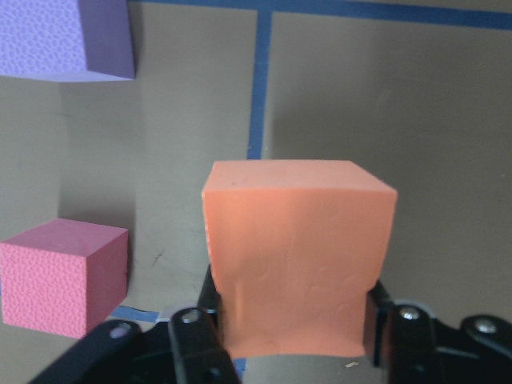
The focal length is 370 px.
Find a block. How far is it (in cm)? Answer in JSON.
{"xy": [299, 228], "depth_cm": 12.0}
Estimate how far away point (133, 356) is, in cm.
9.9
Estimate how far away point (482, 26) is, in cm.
23.3
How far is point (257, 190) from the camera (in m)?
0.115
